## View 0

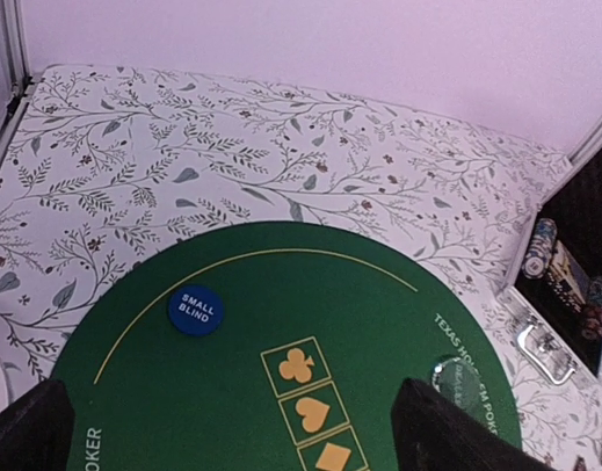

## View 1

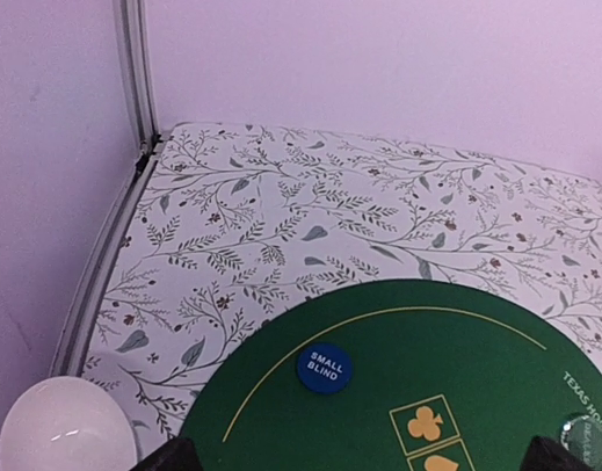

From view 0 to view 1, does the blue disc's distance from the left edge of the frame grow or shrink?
grow
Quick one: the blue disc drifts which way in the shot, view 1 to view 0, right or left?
left
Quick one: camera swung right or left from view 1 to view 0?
right
